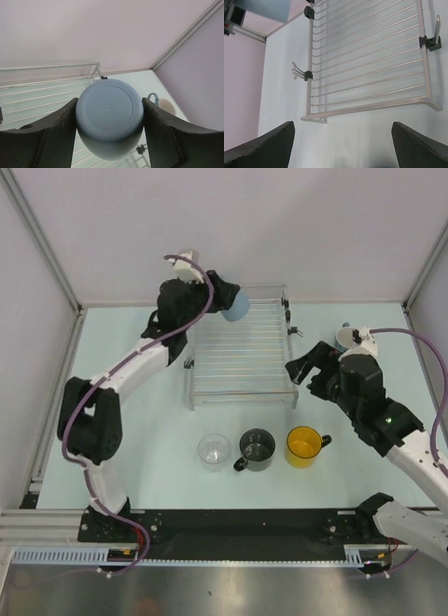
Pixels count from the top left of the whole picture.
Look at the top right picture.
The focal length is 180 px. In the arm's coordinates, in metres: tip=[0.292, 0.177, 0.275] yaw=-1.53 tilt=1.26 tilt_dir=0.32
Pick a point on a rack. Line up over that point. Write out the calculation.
Rack: at (370, 57)
Where the gripper would land: (433, 141)
Offset right in the image ≈ -0.118 m
Offset up in the image ≈ 0.210 m
Image right, in the arm's axes = (cos(yaw), sin(yaw)) = (cos(-1.53), sin(-1.53)) = (0.041, -0.999)
Image up, in the arm's axes = (-sin(yaw), cos(yaw)) = (0.999, 0.041)
Move = offset right × image right + offset up × image up = -0.118 × (0.041, -0.999) + 0.210 × (0.999, 0.041) = (0.205, 0.126) m
New position = tip + move = (0.292, 0.177) + (0.205, 0.126) = (0.497, 0.303) m
Length of the move = √(0.205² + 0.126²) = 0.241 m
Already lined up (within 0.02 m)? 0.241 ≥ 0.02, so no
